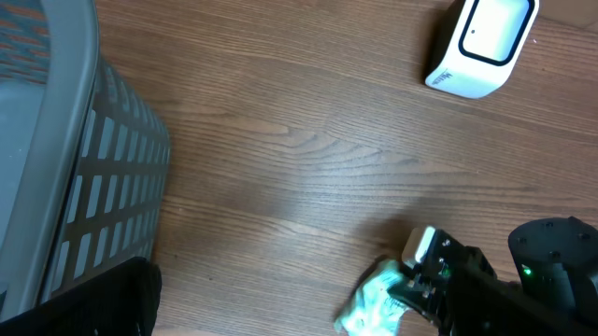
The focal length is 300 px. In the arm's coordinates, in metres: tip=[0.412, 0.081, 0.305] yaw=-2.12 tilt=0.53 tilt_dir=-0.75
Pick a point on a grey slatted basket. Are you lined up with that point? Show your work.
Grey slatted basket: at (59, 71)
Spot straight below the gripper: (272, 207)
Gap right in the image ≈ -0.101 m
Gap up in the image ≈ 0.077 m
Image right, in the arm's axes = (cos(yaw), sin(yaw)) = (cos(-2.12), sin(-2.12)) = (-0.522, -0.853)
Image up, in the arm's axes = (-sin(yaw), cos(yaw)) = (0.853, -0.522)
Move = gap right * image right + gap up * image up = -0.101 * (-0.522, -0.853) + 0.077 * (0.853, -0.522) = (0.118, 0.046) m
Goal = tip + move = (0.412, 0.081) + (0.118, 0.046) = (0.530, 0.127) m
Distance to move = sqrt(0.118^2 + 0.046^2) = 0.127 m
Lined up (within 0.02 m)? 0.127 >= 0.02, so no
